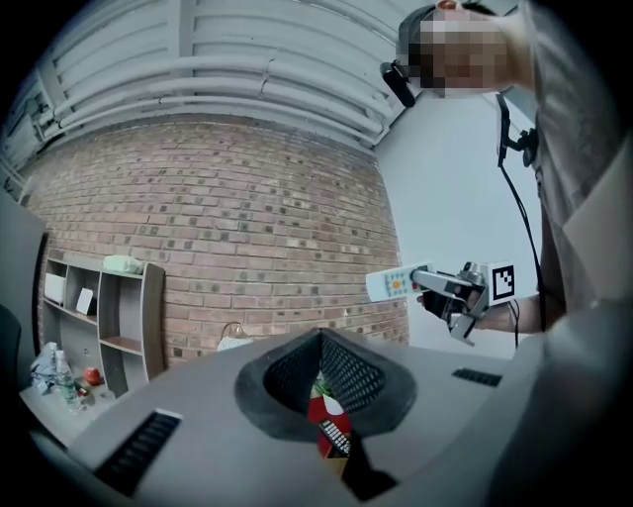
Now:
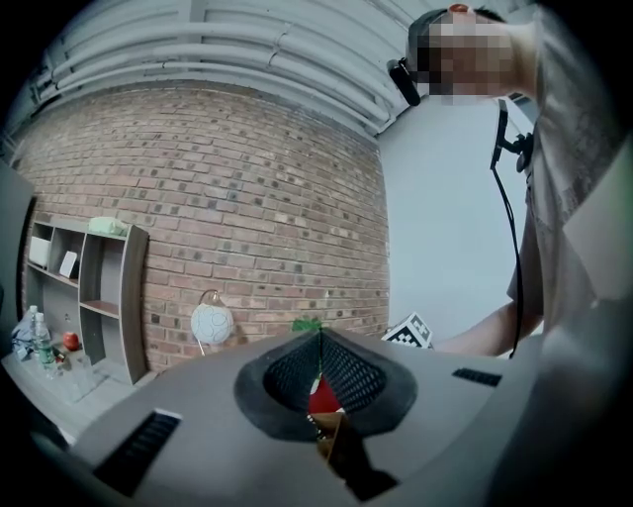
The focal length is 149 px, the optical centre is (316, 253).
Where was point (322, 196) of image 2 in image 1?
[330, 216]
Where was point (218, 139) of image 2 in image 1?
[222, 171]
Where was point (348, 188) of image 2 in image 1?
[353, 204]
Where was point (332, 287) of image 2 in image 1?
[350, 305]
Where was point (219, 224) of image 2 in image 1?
[233, 255]
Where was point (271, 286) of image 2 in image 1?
[290, 311]
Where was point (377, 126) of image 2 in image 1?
[372, 138]
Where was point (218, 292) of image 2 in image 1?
[240, 324]
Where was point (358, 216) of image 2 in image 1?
[366, 230]
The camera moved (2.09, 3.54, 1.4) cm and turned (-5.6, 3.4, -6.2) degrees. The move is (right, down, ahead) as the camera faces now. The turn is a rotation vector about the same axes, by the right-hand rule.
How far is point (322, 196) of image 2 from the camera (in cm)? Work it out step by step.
Same point in image 1: (330, 216)
Lens distortion: small
Without the rotation = (330, 216) rotated by (5.6, -3.4, 6.2) degrees = (326, 202)
Shift in y = 202 − 196 = 6 px, too small to triangulate
Depth ≈ 86.1 cm
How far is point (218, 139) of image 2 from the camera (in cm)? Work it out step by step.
Same point in image 1: (222, 171)
Lens distortion: too large to triangulate
Depth ≈ 61.3 cm
